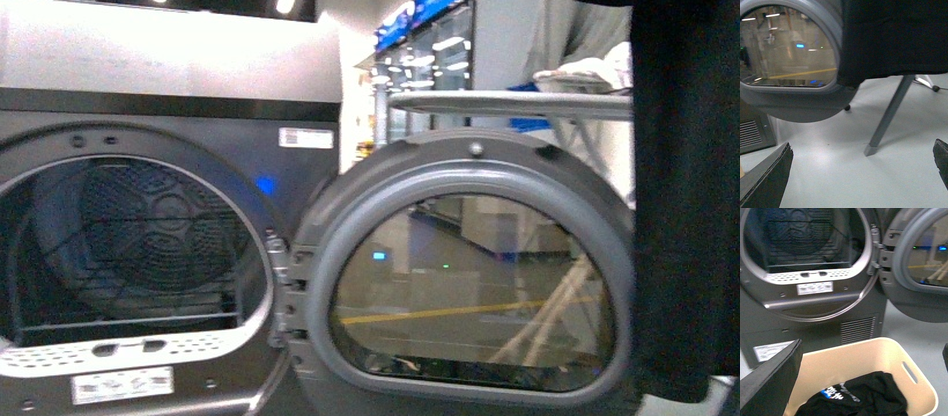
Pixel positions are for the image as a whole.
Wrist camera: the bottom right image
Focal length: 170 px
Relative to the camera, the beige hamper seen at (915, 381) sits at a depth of 472 millimetres.
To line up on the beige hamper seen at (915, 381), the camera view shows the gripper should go down.
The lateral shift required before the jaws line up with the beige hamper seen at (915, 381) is 153 millimetres right.
